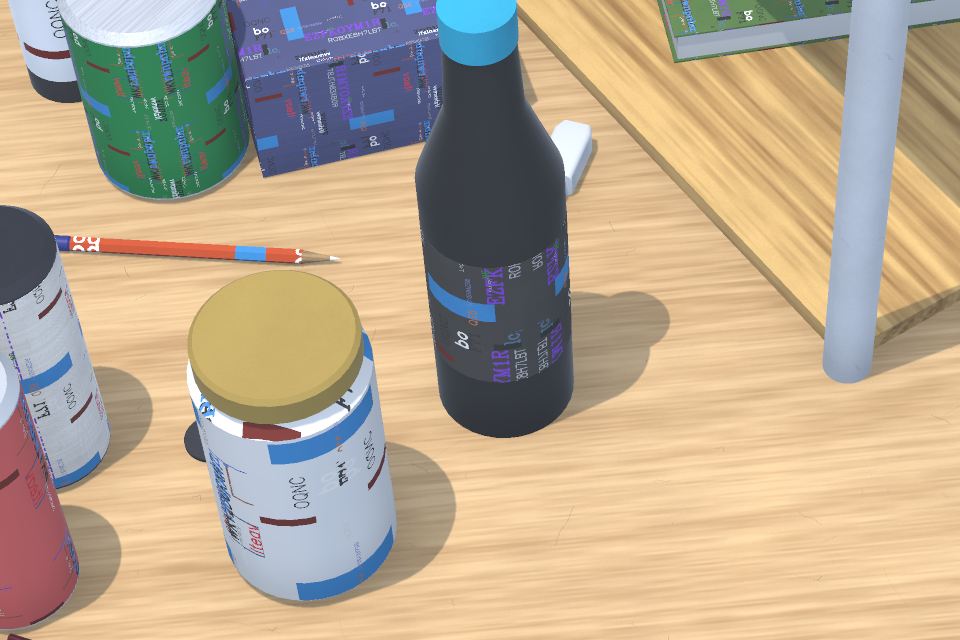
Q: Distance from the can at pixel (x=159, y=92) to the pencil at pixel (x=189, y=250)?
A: 7.8cm
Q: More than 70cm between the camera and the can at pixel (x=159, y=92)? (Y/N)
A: Y
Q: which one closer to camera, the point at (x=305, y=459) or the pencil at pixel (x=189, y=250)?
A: The point at (x=305, y=459)
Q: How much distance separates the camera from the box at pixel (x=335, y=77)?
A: 114.9cm
